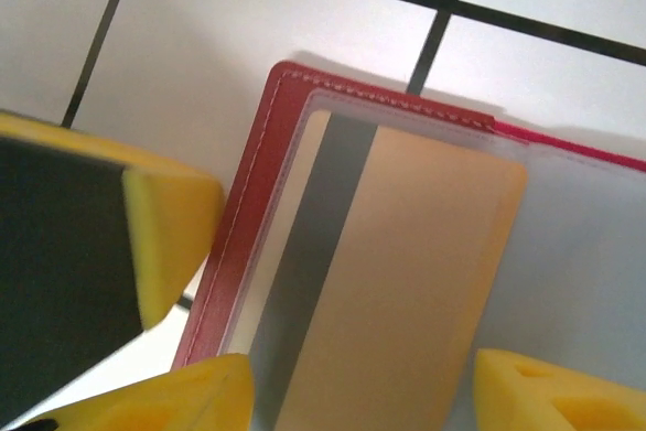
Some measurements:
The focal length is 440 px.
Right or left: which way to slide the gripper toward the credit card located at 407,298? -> Right
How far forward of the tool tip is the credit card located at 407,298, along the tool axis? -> 12 mm
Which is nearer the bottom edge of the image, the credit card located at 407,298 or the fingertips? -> The fingertips
